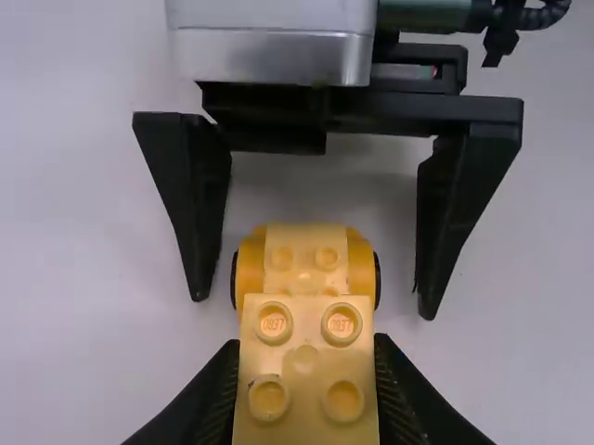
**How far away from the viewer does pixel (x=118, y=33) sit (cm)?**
Roughly 25.0 cm.

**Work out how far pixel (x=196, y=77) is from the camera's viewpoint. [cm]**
9.4 cm from the camera.

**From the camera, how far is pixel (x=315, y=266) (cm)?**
Approximately 11.8 cm.

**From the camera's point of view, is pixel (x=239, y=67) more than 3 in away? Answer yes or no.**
Yes.

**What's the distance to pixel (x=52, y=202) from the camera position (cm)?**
The depth is 19.2 cm.

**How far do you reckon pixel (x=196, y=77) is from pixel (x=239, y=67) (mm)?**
Best guess: 13 mm.

